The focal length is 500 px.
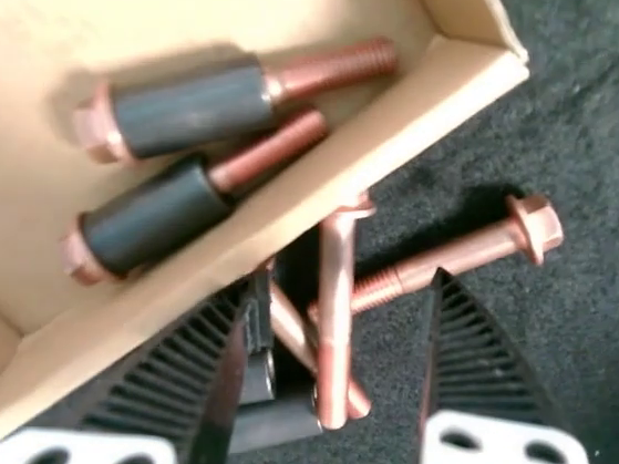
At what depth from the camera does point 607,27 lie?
0.136m

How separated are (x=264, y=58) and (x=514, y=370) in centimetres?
9.8

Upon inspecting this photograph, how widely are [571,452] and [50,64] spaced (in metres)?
0.148

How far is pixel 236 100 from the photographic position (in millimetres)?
128

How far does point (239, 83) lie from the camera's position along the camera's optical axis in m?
0.127

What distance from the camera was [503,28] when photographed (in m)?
0.111

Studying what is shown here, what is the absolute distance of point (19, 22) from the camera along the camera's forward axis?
0.131 metres

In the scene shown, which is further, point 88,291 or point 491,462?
point 88,291

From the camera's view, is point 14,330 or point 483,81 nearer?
point 483,81

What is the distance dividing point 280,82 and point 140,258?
0.064 meters

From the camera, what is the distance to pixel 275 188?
139mm

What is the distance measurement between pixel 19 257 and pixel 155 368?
0.093 metres

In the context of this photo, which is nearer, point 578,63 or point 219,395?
point 219,395

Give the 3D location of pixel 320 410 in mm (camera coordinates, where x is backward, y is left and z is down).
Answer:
(-168, -4, 58)

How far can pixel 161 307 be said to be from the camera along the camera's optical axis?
0.128 m

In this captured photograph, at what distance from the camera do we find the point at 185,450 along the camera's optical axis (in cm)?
7.6

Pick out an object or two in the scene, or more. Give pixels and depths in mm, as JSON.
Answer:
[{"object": "cardboard box", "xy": [330, 167], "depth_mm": 125}]

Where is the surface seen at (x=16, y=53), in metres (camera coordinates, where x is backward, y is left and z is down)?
(-0.135, 0.079, -0.048)
